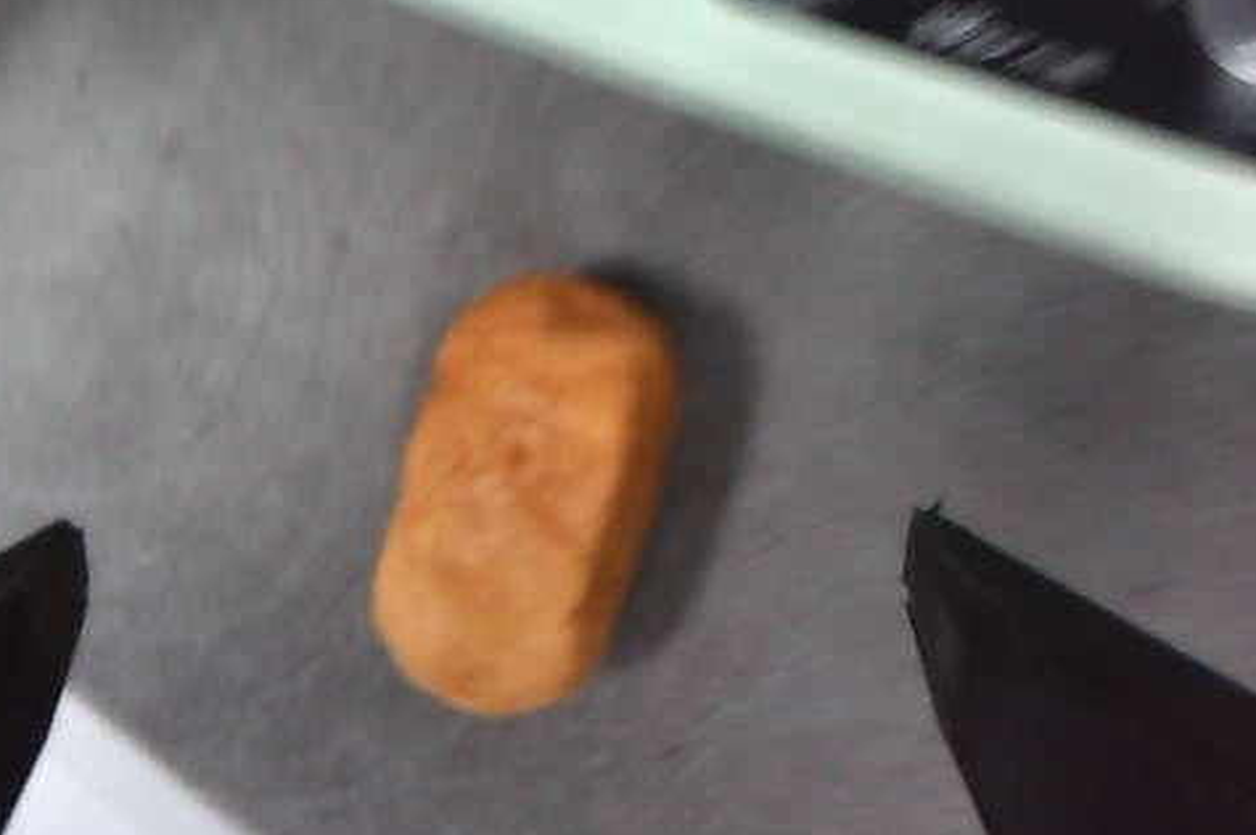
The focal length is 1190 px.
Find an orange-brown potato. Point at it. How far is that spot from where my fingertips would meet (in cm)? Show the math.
Where the fingertips would meet: pixel (504, 556), depth ≈ 12.3 cm
Orange-brown potato: pixel (540, 434), depth ≈ 23.6 cm
Ahead = object depth − fingertip depth = 23.6 − 12.3 = 11.3 cm
Right of the fingertips ≈ 0.8 cm
Down from the fingertips ≈ 0.3 cm
Straight-line distance = √(ahead² + right² + down²) = √(11.3² + 0.8² + 0.3²) = 11.3 cm
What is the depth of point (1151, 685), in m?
0.086
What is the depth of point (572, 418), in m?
0.235
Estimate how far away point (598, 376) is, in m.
0.239
